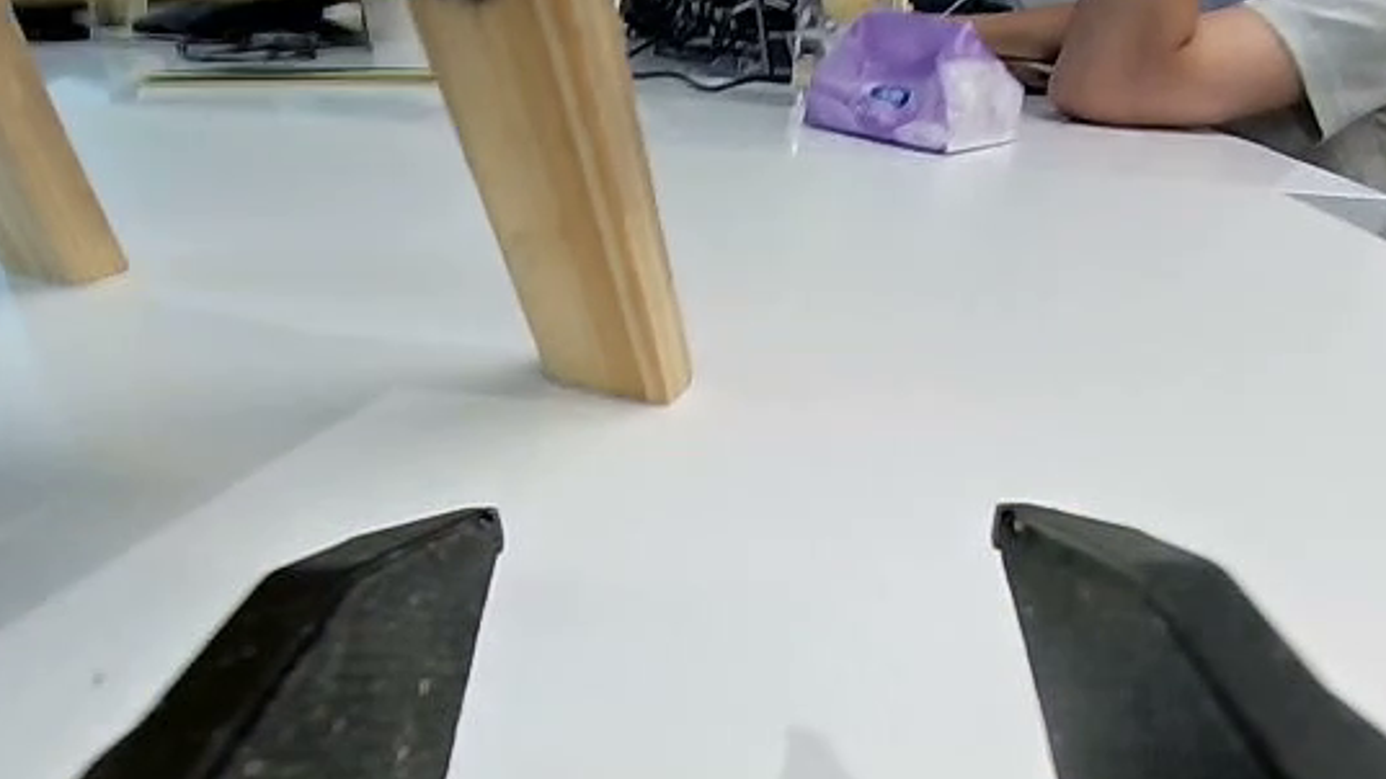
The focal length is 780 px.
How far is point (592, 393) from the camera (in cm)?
20.9
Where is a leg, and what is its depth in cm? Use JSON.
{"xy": [527, 60], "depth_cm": 15.5}
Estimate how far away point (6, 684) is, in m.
0.12
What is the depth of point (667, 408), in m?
0.20
